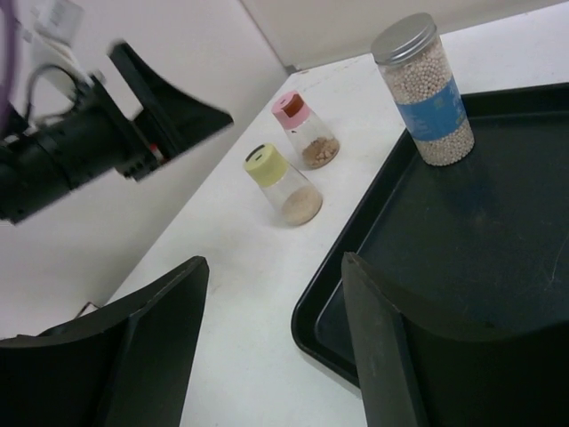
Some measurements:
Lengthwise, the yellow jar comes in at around 11.6 cm.
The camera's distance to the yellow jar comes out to 43.8 cm.
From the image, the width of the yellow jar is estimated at 5.4 cm.
